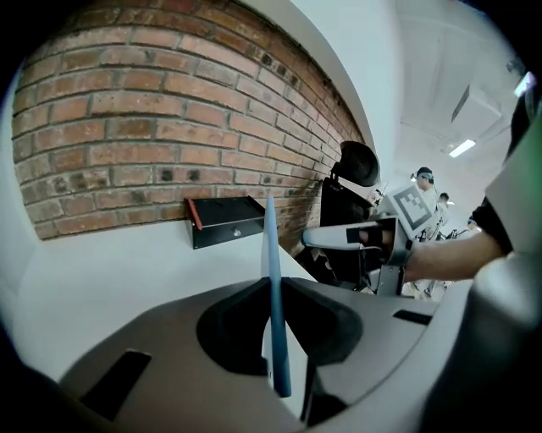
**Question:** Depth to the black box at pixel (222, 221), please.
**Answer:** 32.6cm

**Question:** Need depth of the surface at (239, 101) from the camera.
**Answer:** 29.8cm

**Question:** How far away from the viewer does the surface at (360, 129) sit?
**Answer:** 77.1cm

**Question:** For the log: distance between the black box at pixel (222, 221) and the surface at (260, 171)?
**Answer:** 26.5cm

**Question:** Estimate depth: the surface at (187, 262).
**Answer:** 25.8cm

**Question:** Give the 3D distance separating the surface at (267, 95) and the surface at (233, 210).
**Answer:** 39.9cm

